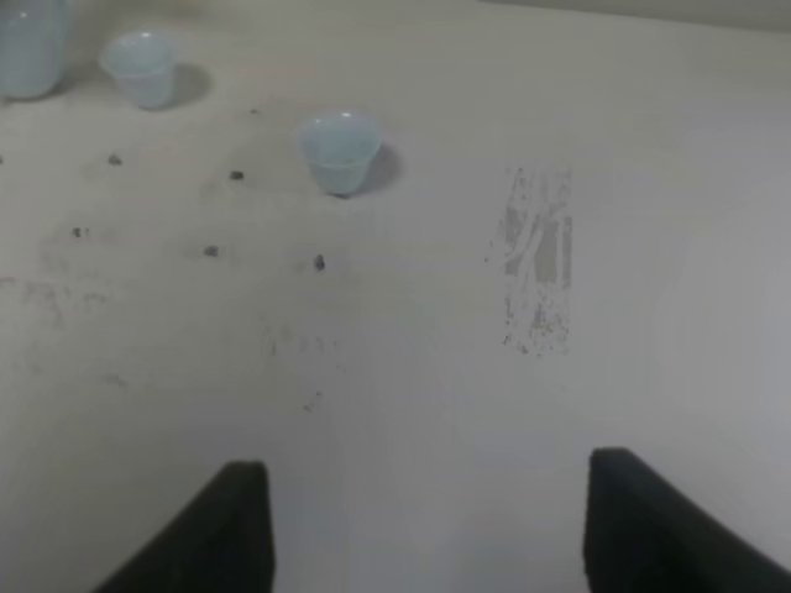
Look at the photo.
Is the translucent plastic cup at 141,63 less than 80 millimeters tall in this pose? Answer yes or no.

yes

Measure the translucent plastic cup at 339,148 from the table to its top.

45 millimeters

